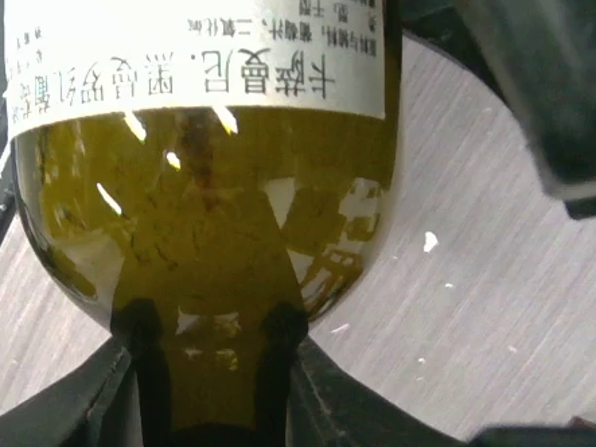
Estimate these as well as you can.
[request] If I'm looking through this camera, how far away is pixel x=327, y=42?
(a) 16.4 centimeters (b) 10.2 centimeters
[reply] (b) 10.2 centimeters
[request] I need to know which of pixel x=502, y=195 and pixel x=327, y=201 is farther from the camera.
(a) pixel x=502, y=195 (b) pixel x=327, y=201
[reply] (a) pixel x=502, y=195
[request] Between pixel x=585, y=392 and pixel x=229, y=183, what's the distance?
(a) 32.6 centimeters (b) 17.3 centimeters (c) 4.9 centimeters (d) 9.2 centimeters
[reply] (a) 32.6 centimeters
[request] Tell me how much more distant pixel x=464, y=310 is than pixel x=229, y=183.
(a) 22.9 centimeters (b) 13.3 centimeters (c) 39.2 centimeters
[reply] (a) 22.9 centimeters
[request] what is distance of pixel x=585, y=392 to the camera
(a) 23.5 centimeters (b) 35.1 centimeters
[reply] (b) 35.1 centimeters
